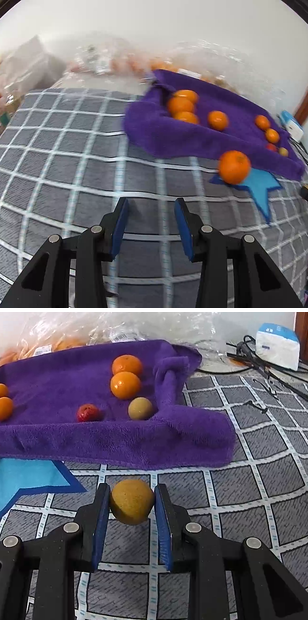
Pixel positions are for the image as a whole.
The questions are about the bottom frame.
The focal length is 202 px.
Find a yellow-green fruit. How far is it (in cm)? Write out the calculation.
Pixel: (140, 409)
Edges: (128, 408), (153, 408)
Size in the image = 153 - 128 = 25 px
True size ≈ 2.5 cm
Distance = focal length × true size / size in the image = 202 × 2.5 / 25 = 20.2 cm
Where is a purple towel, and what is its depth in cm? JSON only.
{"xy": [63, 438], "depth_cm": 16.4}
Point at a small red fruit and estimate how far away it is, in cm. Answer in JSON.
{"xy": [88, 412], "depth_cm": 19.6}
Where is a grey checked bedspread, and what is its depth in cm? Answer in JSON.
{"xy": [259, 477], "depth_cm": 13.7}
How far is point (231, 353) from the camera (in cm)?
32.0
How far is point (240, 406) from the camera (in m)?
0.196
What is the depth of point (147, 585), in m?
0.098
